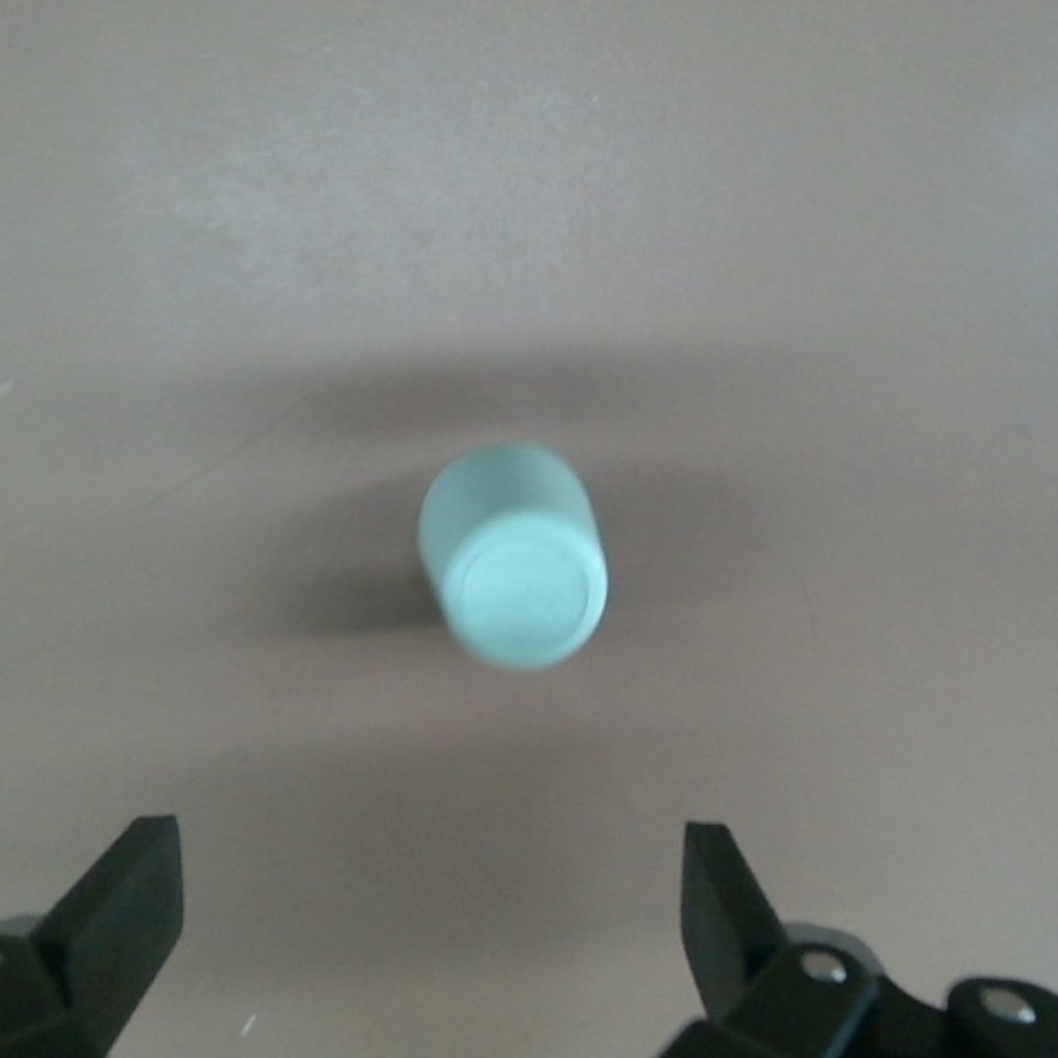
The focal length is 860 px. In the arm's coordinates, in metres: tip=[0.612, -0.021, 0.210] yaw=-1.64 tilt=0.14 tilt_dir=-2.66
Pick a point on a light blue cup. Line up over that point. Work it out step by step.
Light blue cup: at (508, 538)
Going straight down, the gripper lands at: (430, 568)
Gap right in the picture ≈ 0.026 m
Gap up in the picture ≈ 0.027 m
Picture right, in the arm's axes = (cos(yaw), sin(yaw)) = (cos(-1.64), sin(-1.64)) = (-0.069, -0.998)
Picture up, in the arm's axes = (-sin(yaw), cos(yaw)) = (0.998, -0.069)
Move = gap right · picture right + gap up · picture up = 0.026 · (-0.069, -0.998) + 0.027 · (0.998, -0.069) = (0.025, -0.028) m
Target = tip + move = (0.612, -0.021) + (0.025, -0.028) = (0.637, -0.049) m
Distance to move = √(0.025² + (-0.028)²) = 0.038 m
Lined up before the move (within 0.02 m)? 0.038 ≥ 0.02, so no
